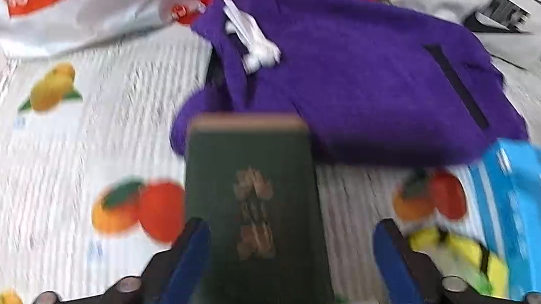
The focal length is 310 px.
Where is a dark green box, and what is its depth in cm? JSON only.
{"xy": [257, 212], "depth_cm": 16.1}
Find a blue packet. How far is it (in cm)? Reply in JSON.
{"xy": [531, 222], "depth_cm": 19.0}
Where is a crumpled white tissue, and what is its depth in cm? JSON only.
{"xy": [254, 43], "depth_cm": 28.6}
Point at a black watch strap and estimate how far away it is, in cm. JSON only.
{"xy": [461, 88], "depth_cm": 33.8}
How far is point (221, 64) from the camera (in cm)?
25.9
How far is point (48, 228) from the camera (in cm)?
18.5
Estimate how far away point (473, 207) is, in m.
0.256
